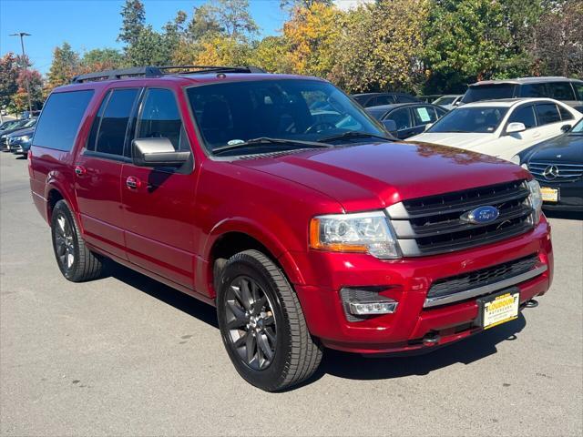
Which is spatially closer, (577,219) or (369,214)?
(369,214)

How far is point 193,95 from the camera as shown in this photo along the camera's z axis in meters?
4.73

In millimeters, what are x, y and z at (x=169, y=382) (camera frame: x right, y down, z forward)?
(-809, 1094, 4223)

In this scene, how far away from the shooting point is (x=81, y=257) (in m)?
6.43

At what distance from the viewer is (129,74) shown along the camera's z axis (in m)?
5.86

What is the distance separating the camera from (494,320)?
3699 millimetres

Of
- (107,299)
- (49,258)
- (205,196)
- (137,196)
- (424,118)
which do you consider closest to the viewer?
(205,196)

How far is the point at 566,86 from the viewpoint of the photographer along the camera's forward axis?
14.8m

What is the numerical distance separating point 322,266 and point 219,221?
958 mm

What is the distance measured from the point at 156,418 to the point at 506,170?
263cm

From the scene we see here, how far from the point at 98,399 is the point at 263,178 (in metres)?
1.76

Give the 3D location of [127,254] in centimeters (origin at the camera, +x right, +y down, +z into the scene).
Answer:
(-140, 31, 539)

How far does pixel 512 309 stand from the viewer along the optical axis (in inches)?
150

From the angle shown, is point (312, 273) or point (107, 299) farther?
point (107, 299)

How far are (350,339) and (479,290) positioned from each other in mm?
798

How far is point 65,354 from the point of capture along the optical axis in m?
4.82

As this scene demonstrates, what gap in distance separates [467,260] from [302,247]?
3.03 ft

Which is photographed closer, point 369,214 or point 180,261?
point 369,214

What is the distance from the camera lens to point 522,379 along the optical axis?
4.04 m

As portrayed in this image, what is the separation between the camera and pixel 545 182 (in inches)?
337

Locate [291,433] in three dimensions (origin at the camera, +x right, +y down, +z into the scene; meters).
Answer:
(0.00, 1.19, 3.51)

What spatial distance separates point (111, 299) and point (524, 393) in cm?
389

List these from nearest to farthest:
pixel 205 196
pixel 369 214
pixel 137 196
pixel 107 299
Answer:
1. pixel 369 214
2. pixel 205 196
3. pixel 137 196
4. pixel 107 299
